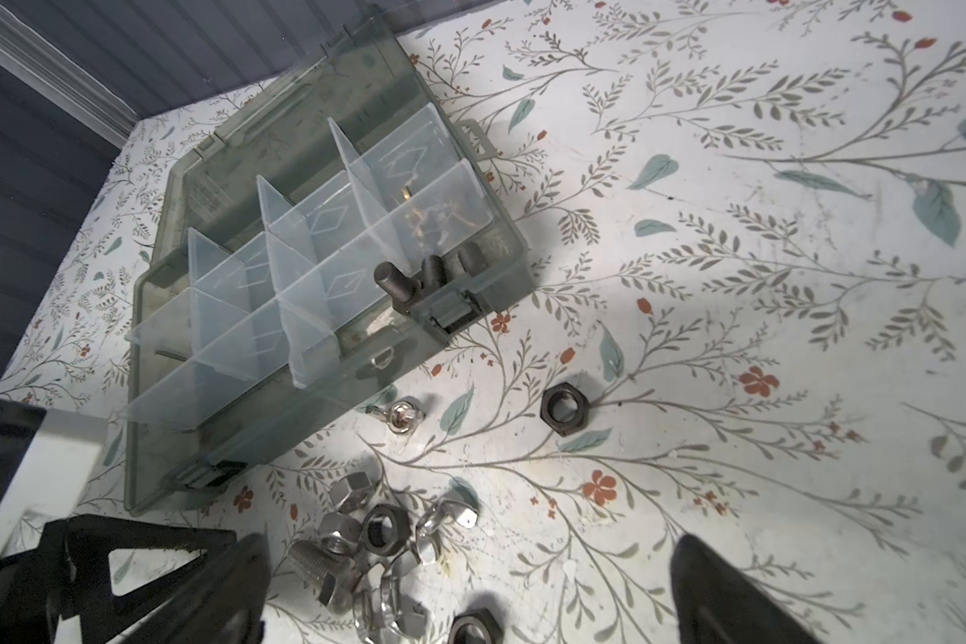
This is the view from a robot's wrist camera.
**Question:** Which direction, right or left, is a sideways-moving arm going if it passes over the large dark nut at (386, 521) before the black nut at (561, 398)?
**Answer:** right

**Question:** If the large dark nut at (386, 521) were removed, would the number of items to the right of the gripper, from the camera's view, go down?
**Answer:** no

**Question:** Swiping the black nut at (561, 398) away from the gripper: right or left, from the camera's view?
**Answer:** right

